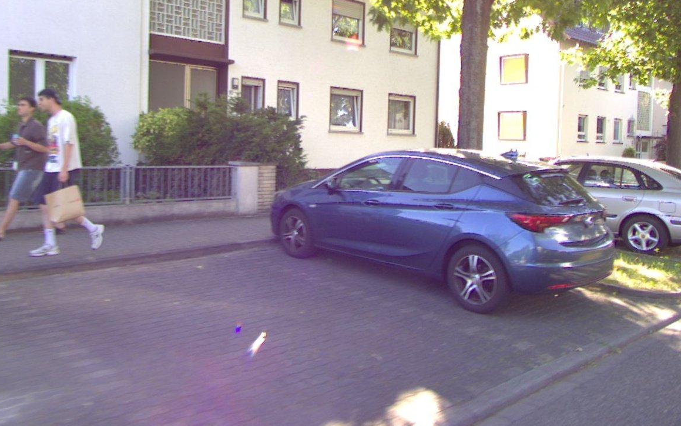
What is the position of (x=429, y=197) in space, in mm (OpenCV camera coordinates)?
(893, -157, 6052)

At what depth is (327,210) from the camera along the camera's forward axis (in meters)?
7.10

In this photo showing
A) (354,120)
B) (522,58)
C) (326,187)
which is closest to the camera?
(326,187)

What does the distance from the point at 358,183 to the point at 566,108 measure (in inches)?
991

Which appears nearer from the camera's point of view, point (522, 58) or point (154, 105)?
point (154, 105)

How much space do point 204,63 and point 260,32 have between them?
6.10 feet

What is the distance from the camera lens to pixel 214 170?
11.1m

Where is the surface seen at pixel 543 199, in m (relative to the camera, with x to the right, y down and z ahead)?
(1.82, -0.13, 5.46)

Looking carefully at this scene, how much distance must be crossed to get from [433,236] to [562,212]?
3.95ft

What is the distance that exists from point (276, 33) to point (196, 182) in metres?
6.47

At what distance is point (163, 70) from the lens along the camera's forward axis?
47.8ft

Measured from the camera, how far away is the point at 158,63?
1448 centimetres

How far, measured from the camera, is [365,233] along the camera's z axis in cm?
668

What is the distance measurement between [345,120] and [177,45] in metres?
6.58

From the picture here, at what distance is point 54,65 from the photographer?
12400 mm

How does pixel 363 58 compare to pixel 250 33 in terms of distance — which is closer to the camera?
pixel 250 33

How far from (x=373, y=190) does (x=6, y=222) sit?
15.1 feet

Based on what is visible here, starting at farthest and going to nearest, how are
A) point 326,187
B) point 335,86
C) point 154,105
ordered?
point 335,86 → point 154,105 → point 326,187

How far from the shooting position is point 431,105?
21931mm

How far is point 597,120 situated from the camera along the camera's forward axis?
1245 inches

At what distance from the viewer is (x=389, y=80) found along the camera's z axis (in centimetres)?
2021

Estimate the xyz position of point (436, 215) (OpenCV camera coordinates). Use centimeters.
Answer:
(95, 2, 595)

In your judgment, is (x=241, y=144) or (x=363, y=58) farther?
(x=363, y=58)
